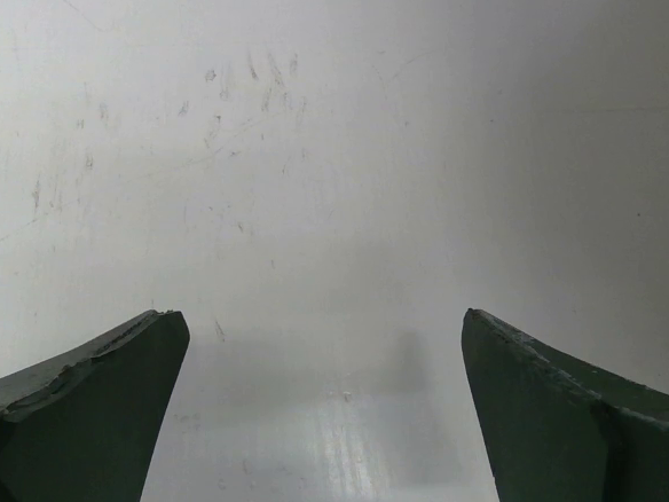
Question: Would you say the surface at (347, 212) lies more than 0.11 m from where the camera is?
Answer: yes

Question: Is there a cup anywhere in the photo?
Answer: No, there is no cup in view.

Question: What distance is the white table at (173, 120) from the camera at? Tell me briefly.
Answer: Measured from the camera, the white table at (173, 120) is 0.206 m away.

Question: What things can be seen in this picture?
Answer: Only a pale, flat surface and two dark gripper fingers are in view.

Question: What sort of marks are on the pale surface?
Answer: Dark scuffs and faint scratches

